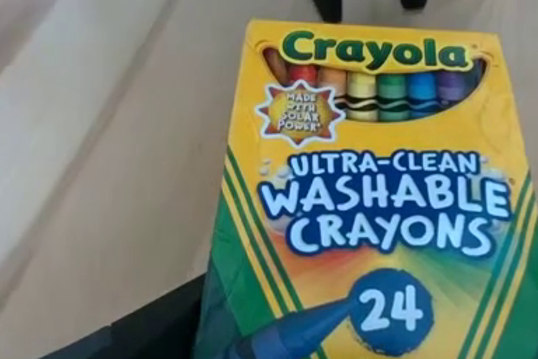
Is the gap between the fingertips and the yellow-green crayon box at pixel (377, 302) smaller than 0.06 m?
yes

